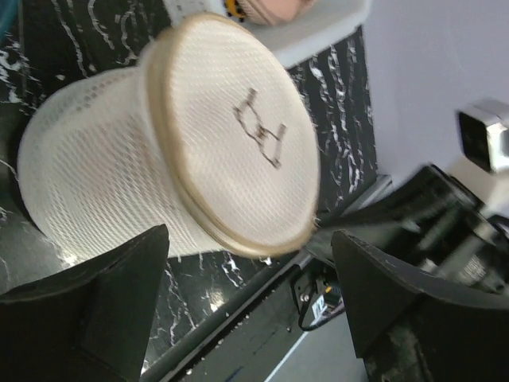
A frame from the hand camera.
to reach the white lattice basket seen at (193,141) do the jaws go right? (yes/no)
No

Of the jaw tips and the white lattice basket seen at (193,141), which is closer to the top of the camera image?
The white lattice basket seen at (193,141) is closer to the top edge than the jaw tips.

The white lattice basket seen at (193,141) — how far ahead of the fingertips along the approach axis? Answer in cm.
I'd say 4.0 centimetres.

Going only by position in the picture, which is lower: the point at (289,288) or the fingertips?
The point at (289,288) is lower in the picture.

